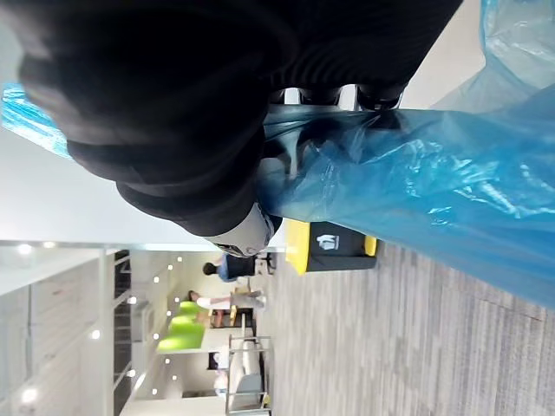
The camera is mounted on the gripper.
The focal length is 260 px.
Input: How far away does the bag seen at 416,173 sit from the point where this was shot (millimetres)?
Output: 79 mm from the camera.
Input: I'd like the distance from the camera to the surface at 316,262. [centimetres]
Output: About 123 cm.
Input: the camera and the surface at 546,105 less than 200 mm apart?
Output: Yes.
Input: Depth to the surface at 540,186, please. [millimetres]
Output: 56 mm, roughly.
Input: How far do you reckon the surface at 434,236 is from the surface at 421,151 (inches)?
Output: Roughly 1 in.
